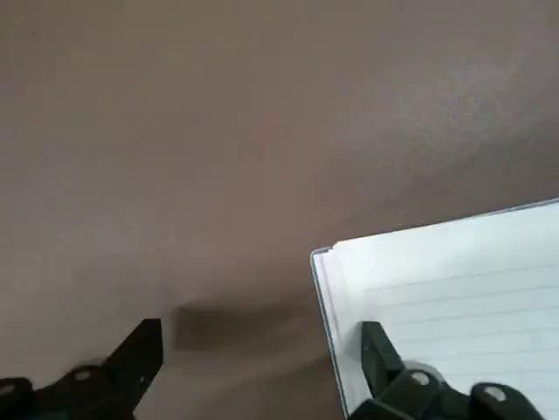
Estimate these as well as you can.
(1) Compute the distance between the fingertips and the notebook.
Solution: 3.4in
